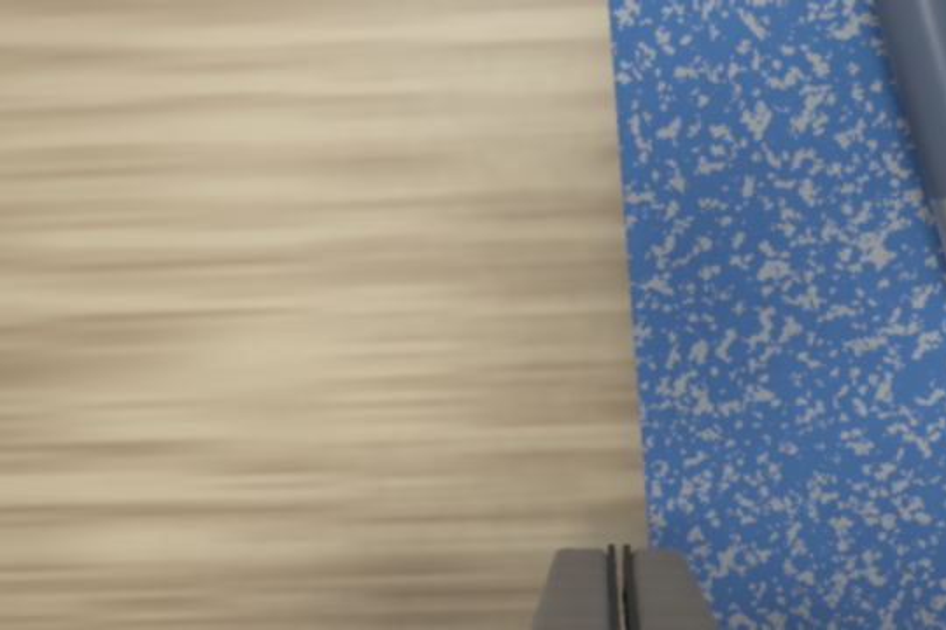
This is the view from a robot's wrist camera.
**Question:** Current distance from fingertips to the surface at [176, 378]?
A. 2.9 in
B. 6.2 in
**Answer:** A

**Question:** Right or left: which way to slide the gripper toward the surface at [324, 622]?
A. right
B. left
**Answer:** B

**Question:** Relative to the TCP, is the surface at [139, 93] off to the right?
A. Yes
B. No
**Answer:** B

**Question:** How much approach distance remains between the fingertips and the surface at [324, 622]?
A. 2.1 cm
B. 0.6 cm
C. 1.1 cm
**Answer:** A

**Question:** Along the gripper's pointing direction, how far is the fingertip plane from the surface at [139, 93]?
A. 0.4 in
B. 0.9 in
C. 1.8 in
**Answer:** B

